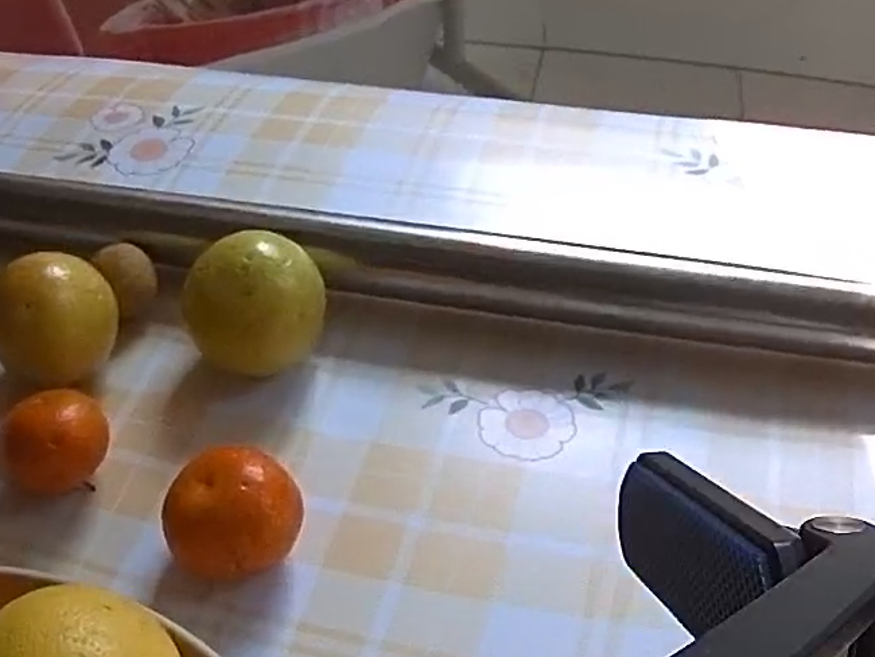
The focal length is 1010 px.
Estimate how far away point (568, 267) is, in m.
0.327
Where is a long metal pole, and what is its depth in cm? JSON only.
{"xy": [389, 260], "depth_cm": 34.8}
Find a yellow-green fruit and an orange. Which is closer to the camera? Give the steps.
Yellow-green fruit: at (255, 291), depth ≈ 31.8 cm
Orange: at (232, 509), depth ≈ 26.0 cm
Depths: 26.0 < 31.8
Answer: orange
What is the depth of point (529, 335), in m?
0.339
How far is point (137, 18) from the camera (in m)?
1.066
